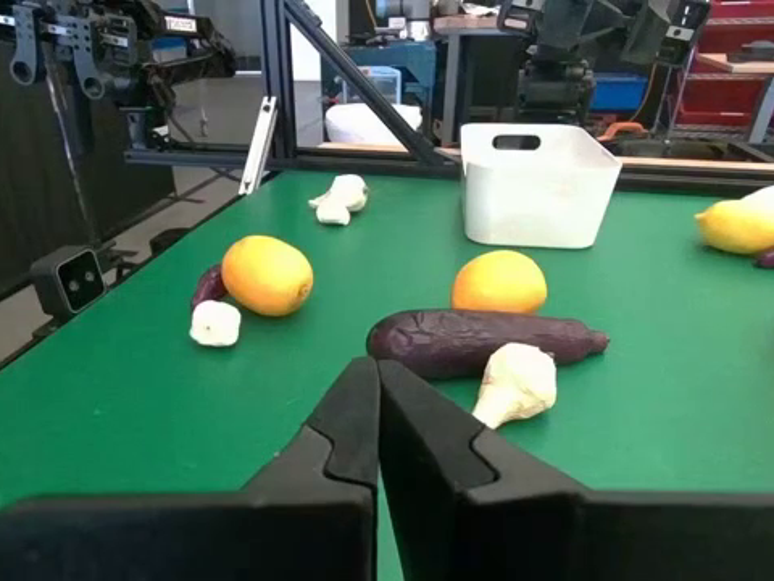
the garlic bulb at pixel column 516, row 389 sideways distance from gripper - right 4 inches
Euclidean distance to the white basket at pixel column 539, row 191 from fingertips - 17 inches
TCP vertical move in camera frame for the garlic bulb at pixel column 516, row 389 - down
fingertip distance (the long purple eggplant at pixel column 445, row 339) - 9 inches
forward end effector travel left to the fruit at pixel column 266, row 268 - 10 inches
the fruit at pixel column 266, row 268 lateral offset from the fingertips - left 2 inches
